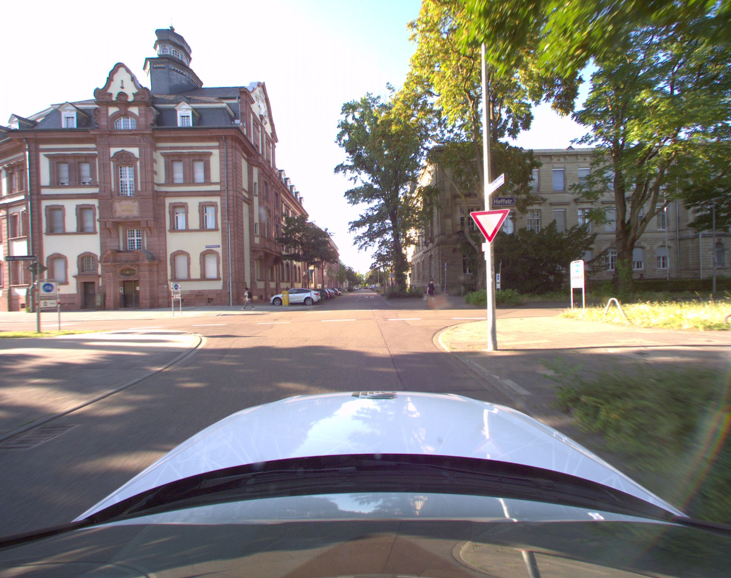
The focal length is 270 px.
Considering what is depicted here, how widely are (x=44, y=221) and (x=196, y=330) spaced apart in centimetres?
2643

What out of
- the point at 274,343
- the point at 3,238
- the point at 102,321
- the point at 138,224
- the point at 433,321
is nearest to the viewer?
the point at 274,343

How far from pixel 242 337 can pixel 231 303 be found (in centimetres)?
1651

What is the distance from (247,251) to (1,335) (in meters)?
17.1

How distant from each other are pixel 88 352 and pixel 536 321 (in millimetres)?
14264

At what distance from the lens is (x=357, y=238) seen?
30393mm

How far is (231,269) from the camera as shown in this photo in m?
24.0

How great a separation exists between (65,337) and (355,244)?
23.1 m

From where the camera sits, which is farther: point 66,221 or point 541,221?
point 541,221

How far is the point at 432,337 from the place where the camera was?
8.30 metres

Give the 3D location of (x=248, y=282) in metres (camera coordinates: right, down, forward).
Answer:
(-11.82, -0.52, 26.35)

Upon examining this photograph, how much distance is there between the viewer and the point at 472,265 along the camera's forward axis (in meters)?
25.5

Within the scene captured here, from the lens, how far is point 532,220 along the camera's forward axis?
34226 mm

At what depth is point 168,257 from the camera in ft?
79.0

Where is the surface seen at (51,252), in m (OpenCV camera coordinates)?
(-27.95, -3.04, 23.99)

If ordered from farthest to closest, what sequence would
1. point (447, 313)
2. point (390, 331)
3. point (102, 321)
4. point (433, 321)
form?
point (102, 321) → point (447, 313) → point (433, 321) → point (390, 331)

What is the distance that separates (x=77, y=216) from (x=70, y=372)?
28165mm

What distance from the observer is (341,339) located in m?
7.99

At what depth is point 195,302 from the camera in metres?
24.1

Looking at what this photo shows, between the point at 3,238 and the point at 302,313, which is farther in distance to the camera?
the point at 3,238

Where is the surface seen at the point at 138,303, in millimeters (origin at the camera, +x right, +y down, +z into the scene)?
(-20267, 1409, 23834)

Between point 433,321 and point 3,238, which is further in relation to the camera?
point 3,238

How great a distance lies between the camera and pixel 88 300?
24.2 metres
